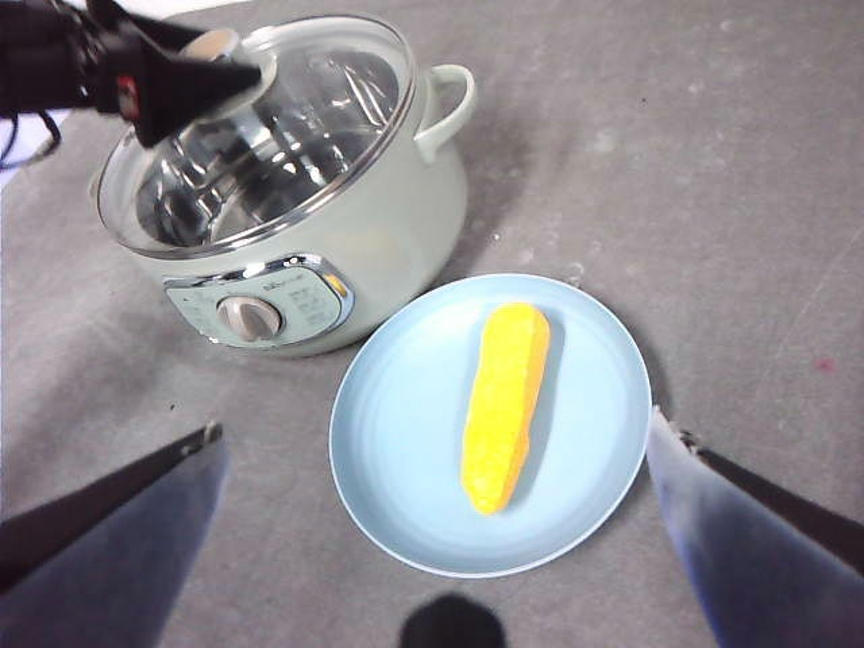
Fingertips to the plate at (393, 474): how far?
[A] 8.3 cm
[B] 14.7 cm
[C] 26.1 cm
C
Teleop check — nudging the hand 10 cm forward, would it still be short of the corn?
[A] Yes
[B] No
A
teleop check: sideways distance from claw to the corn?
[A] right 3.7 cm
[B] left 3.7 cm
A
